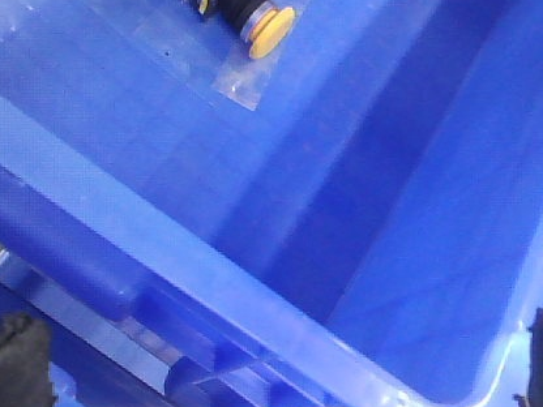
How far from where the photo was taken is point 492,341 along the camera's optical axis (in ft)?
0.66

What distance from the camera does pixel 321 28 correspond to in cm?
44.4

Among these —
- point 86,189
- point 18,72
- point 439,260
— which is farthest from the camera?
point 18,72

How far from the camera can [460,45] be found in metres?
0.48

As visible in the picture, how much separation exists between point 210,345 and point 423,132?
0.26m

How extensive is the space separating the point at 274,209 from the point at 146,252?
21.1 centimetres

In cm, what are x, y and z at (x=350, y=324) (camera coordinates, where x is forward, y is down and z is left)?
(32.8, 6.2, -4.1)

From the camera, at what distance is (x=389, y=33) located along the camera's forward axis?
463 millimetres

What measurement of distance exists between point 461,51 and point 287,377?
354 mm

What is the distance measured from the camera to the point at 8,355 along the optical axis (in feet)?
0.27

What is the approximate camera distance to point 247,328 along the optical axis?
0.17 metres

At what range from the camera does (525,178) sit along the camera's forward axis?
26.4 cm

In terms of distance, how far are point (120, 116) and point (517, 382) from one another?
25.1 cm

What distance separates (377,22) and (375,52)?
27 millimetres

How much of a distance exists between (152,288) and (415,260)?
0.531 feet

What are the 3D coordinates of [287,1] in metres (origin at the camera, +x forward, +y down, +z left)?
(0.442, -0.139, -0.011)

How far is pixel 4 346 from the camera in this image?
82 mm

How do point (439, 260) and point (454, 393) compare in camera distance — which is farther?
point (439, 260)

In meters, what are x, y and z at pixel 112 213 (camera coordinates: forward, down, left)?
(0.172, 0.003, 0.042)

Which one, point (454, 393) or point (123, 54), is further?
point (123, 54)

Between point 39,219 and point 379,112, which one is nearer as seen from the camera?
point 39,219

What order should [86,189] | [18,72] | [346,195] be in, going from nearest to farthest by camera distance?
[86,189] < [18,72] < [346,195]

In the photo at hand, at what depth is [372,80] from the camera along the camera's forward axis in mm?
442
